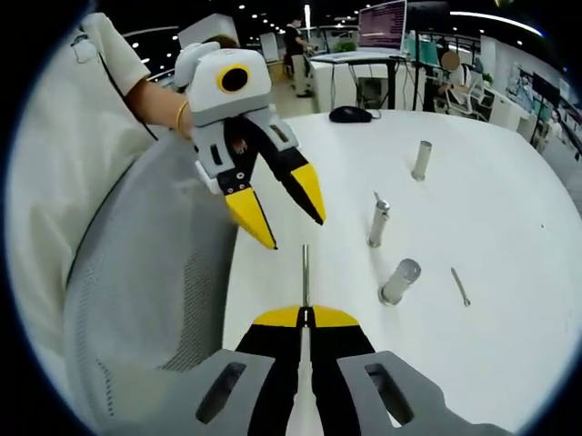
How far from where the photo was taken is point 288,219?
0.845ft

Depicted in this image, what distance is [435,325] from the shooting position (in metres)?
0.14

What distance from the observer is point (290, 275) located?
0.21m

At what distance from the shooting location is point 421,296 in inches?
6.39

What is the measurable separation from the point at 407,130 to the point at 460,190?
217 mm

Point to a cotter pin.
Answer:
[306,267]

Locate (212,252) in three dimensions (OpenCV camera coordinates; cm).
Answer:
(-12.6, 4.5, 25.2)

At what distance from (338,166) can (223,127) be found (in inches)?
8.44

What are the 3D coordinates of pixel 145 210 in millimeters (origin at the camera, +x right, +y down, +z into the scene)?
(-193, -14, 183)

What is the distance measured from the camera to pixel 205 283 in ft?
0.73

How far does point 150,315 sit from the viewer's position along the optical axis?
15.2 centimetres

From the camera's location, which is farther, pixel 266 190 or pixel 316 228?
pixel 266 190

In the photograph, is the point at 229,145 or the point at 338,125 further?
the point at 338,125

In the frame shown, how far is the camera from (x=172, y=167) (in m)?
0.23

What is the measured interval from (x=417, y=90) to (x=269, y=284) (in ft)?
7.27

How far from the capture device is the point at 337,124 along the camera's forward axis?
1.389 feet

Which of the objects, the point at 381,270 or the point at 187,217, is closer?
the point at 381,270

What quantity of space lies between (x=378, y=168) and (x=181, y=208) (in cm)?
31.6
